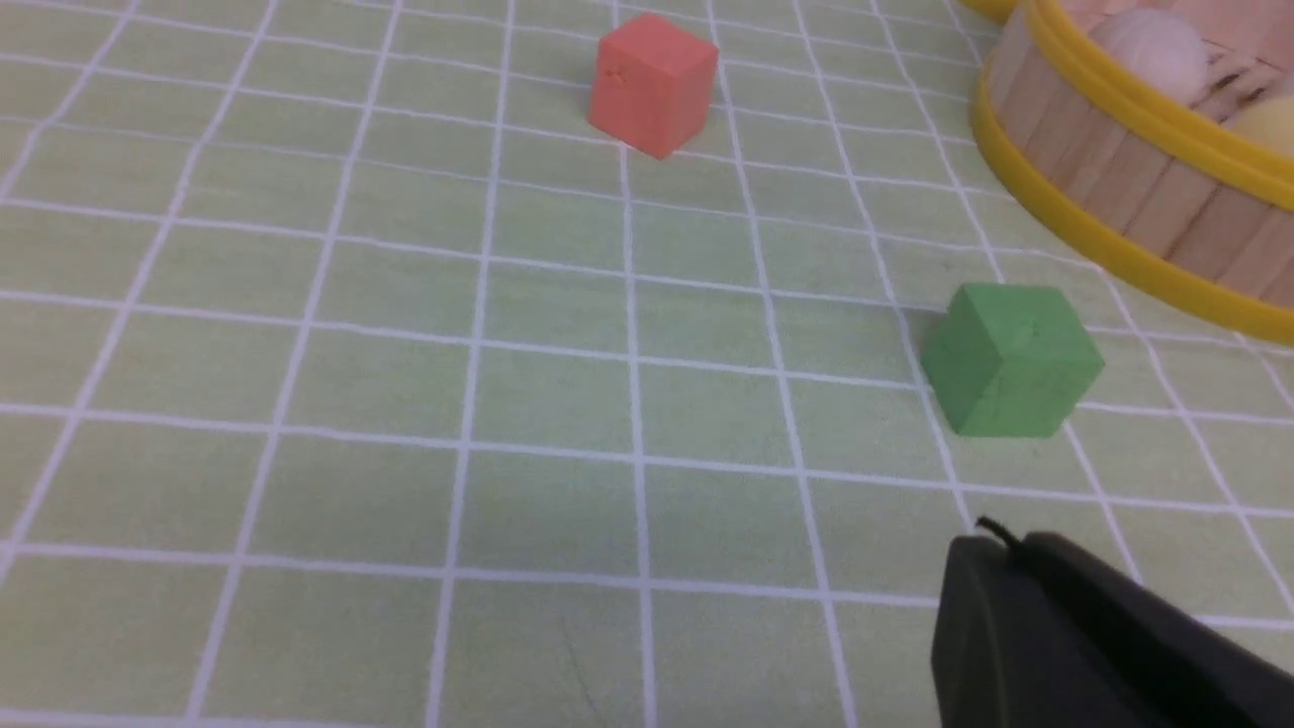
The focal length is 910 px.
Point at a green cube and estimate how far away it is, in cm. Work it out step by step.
Location: (1013, 362)
Opposite edges: (921, 358), (1104, 363)
Apparent size = √((1104 - 921)² + (363 - 358)²) = 183 px
True size ≈ 5.5 cm
Depth = focal length · true size / apparent size = 910 · 5.5 / 183 = 27.3 cm
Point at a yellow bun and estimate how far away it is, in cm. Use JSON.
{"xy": [1265, 122], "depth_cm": 37.7}
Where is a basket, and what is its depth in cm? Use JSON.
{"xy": [1166, 198], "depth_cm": 34.2}
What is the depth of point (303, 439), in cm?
24.1
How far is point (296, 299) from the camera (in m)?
0.275
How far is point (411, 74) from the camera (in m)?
0.377
